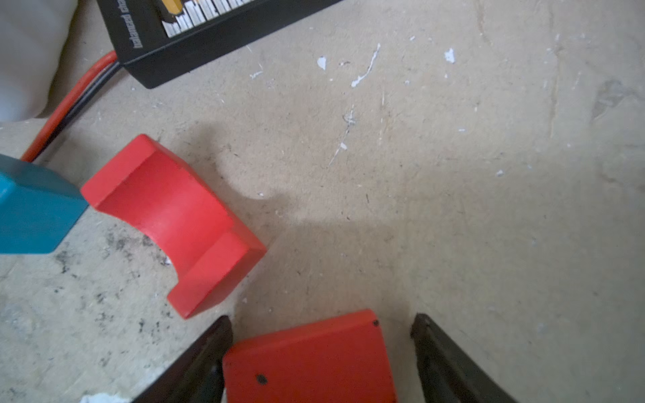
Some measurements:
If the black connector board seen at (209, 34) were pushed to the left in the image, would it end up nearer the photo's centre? no
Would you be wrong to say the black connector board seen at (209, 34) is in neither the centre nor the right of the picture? no
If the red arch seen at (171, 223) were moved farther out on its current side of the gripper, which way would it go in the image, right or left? left
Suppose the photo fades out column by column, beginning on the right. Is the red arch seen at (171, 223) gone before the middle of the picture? no
